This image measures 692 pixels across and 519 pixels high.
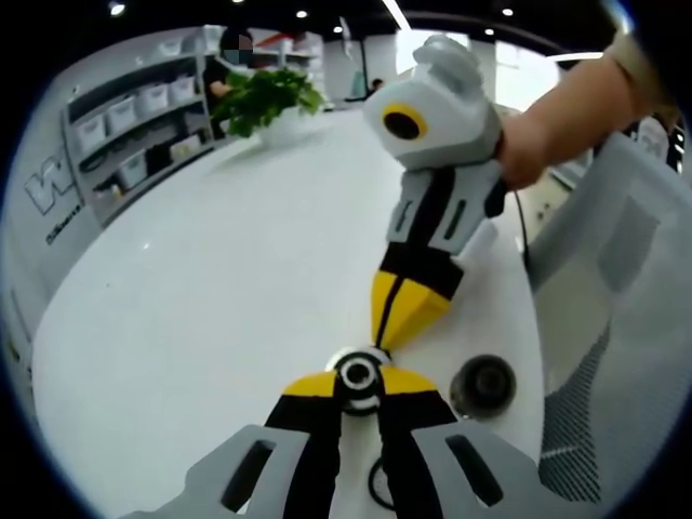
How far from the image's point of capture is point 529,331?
0.466 ft

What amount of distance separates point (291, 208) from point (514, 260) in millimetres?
291

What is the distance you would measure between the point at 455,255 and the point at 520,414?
0.392 feet

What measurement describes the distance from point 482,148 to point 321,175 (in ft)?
1.106

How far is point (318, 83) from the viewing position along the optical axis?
9.928 ft

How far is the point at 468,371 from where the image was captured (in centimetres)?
11.3

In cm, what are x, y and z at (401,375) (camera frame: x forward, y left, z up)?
(9.8, -2.2, -5.2)

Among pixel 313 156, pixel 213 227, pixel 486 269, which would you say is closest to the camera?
pixel 486 269

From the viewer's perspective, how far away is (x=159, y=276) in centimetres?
23.0

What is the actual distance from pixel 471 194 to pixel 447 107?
51 millimetres

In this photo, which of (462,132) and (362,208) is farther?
(362,208)

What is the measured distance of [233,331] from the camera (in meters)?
0.168

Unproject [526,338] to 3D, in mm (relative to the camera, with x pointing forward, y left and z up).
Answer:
(138, -135, -58)

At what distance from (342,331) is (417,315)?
64mm

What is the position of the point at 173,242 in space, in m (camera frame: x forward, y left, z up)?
(0.288, 0.295, 0.037)

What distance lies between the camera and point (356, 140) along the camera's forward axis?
600 millimetres

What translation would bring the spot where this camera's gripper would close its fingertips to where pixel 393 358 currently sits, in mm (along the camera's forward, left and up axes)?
(30, -22, -5)

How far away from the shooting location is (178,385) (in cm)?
12.8

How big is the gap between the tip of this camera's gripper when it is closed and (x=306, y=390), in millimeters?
37

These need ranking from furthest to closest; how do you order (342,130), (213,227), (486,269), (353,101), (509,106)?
(509,106) > (353,101) > (342,130) > (213,227) > (486,269)

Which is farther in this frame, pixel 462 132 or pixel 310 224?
pixel 310 224

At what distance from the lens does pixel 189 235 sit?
0.296m

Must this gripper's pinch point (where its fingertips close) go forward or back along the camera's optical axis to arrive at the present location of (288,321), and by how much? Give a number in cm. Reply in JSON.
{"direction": "forward", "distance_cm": 5.8}

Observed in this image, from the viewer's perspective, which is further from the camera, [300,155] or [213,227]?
[300,155]

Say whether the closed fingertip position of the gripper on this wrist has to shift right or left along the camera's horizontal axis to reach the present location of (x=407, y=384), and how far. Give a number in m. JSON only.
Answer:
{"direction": "right", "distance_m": 0.020}

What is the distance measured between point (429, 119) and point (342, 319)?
0.148 m

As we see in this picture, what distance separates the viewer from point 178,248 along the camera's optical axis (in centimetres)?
27.4
